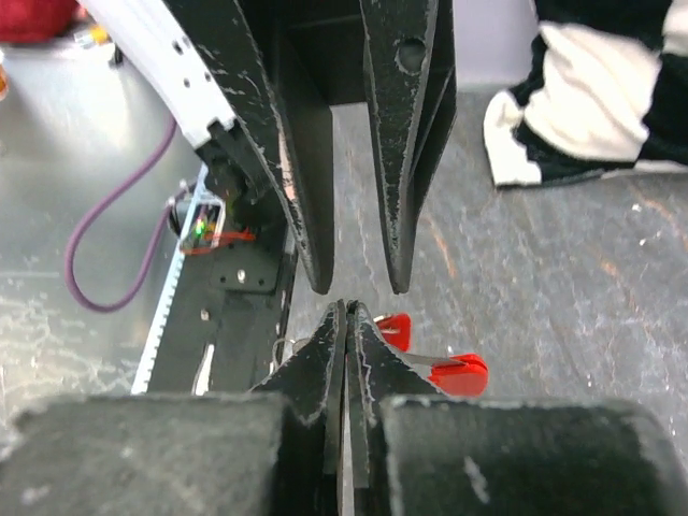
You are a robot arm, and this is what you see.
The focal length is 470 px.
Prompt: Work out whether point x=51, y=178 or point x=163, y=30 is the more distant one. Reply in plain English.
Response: The more distant is point x=51, y=178.

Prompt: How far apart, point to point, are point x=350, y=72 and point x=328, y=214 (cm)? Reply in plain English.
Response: That's roughly 5.3cm.

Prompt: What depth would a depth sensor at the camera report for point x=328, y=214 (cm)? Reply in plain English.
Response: Roughly 17.6cm.

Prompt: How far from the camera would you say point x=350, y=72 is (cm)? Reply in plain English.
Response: It's 17.2cm away.

